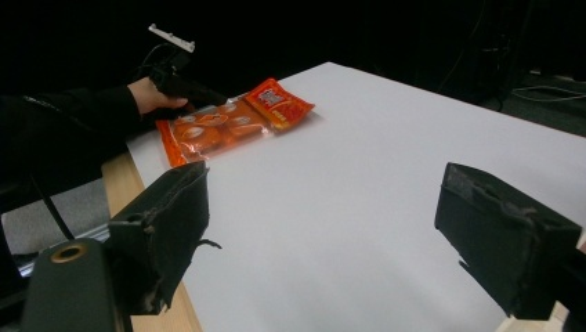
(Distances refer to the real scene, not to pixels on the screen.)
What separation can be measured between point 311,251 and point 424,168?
0.19m

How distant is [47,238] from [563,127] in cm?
241.9

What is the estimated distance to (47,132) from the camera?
0.43 m

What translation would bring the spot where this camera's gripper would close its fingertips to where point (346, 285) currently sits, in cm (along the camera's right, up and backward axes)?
(4.0, -10.2, -15.8)

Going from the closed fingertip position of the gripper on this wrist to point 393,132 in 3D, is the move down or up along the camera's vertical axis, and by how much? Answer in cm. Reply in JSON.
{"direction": "up", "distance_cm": 5.8}

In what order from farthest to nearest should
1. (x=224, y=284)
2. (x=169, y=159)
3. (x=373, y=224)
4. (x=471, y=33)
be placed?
(x=471, y=33) → (x=169, y=159) → (x=373, y=224) → (x=224, y=284)

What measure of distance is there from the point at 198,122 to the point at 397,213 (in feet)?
1.24

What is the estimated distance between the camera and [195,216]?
0.09 meters

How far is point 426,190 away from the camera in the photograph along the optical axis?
35.3cm

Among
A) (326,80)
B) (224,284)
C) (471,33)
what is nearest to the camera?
(224,284)

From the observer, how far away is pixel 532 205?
67 mm

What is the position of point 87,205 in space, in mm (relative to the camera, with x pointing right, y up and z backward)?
(-982, -191, -1433)

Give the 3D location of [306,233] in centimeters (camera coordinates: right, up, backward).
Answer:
(1.5, -7.3, -32.6)

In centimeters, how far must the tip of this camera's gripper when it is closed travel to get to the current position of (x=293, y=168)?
31.1

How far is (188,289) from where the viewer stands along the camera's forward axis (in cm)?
29.0

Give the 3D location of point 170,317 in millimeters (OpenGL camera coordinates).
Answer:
(-118, -147, -290)

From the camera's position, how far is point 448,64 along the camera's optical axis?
4.823ft

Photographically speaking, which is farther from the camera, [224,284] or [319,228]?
[319,228]

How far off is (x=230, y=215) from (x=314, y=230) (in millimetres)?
106

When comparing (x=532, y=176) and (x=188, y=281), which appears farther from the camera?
(x=532, y=176)

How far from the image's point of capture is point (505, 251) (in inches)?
2.71

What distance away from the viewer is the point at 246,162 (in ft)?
1.48

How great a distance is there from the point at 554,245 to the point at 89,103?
56.6cm

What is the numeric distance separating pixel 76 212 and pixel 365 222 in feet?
5.08

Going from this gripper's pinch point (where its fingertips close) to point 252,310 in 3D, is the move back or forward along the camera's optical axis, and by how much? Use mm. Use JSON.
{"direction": "forward", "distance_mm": 152}

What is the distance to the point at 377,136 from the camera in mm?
458

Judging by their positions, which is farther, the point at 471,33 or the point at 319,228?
the point at 471,33
